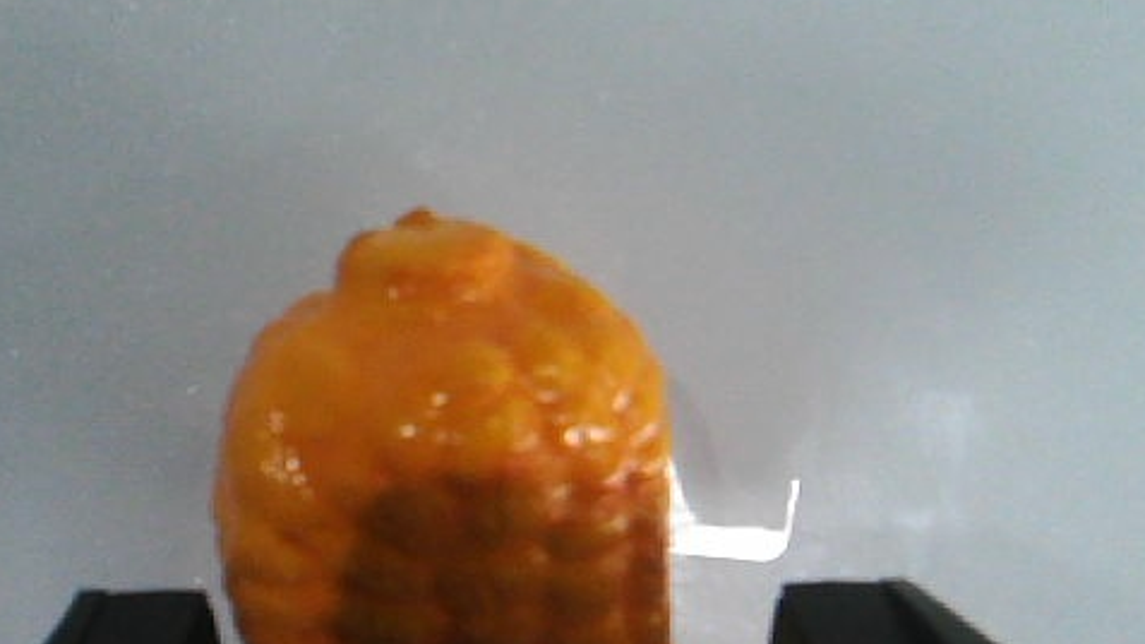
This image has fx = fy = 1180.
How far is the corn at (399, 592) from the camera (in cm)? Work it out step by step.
Physical span ≈ 3.7 cm
Edge pixels: (231, 601), (665, 579)
Span in the image = √((665 - 231)² + (601 - 579)²) = 435 px
Distance = focal length × physical span / span in the image = 1180 × 3.7 / 435 = 10.0 cm
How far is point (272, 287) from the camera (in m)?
0.137
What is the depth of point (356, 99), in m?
0.131
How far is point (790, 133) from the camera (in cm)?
13.1
